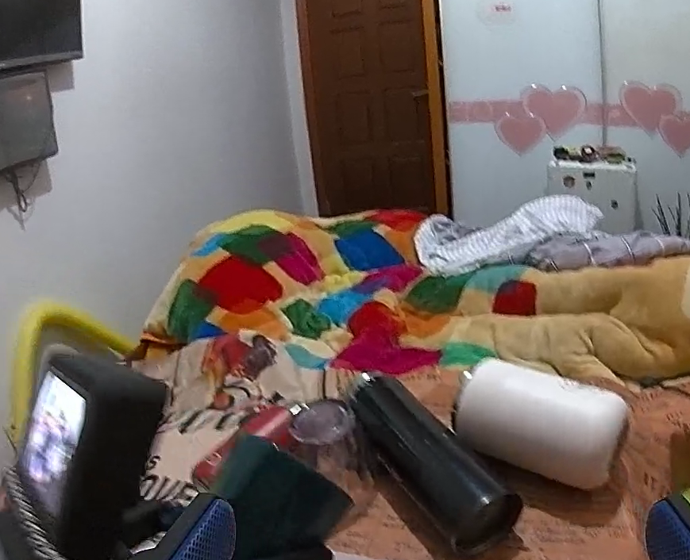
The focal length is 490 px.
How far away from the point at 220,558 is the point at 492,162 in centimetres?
224.6

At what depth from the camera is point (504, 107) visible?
2040 mm

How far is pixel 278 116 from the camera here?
2898 millimetres

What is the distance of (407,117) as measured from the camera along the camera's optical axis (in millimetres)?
2811

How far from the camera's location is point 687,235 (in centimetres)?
185.4

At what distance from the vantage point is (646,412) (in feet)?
1.526

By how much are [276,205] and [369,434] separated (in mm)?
2605

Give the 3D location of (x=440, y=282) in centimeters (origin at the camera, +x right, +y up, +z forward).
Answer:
(18.8, -0.4, 96.5)

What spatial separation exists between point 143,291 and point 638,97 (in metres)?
2.215

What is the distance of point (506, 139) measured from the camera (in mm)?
2089

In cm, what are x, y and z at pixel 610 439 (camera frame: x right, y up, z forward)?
(19.5, -11.4, 31.0)

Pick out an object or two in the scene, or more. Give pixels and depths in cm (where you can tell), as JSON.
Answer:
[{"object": "white flask", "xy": [543, 421], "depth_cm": 34.1}, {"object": "red bottle", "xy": [268, 425]}, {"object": "black flask", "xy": [435, 466], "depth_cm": 33.9}, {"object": "quilt-covered bed", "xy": [531, 307], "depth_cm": 80.6}, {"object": "clear glass", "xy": [328, 431]}]

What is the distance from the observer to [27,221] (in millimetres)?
1320

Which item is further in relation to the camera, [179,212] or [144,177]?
[179,212]

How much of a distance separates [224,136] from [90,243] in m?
1.024

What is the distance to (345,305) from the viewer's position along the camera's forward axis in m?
0.987

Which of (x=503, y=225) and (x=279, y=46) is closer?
(x=503, y=225)
